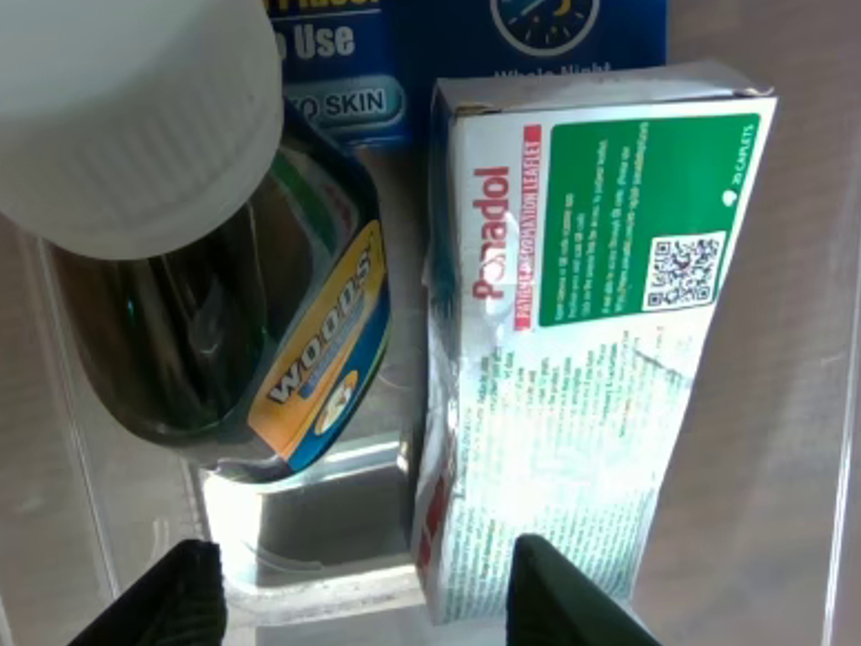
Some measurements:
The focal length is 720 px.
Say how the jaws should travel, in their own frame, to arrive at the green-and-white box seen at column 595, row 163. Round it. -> 4 centimeters right, then 4 centimeters up, then 4 centimeters forward
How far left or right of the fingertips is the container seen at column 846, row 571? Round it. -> 15 centimeters right
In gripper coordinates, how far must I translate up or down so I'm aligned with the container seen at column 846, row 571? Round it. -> 9 centimeters down
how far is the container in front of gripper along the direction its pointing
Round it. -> 9 centimeters
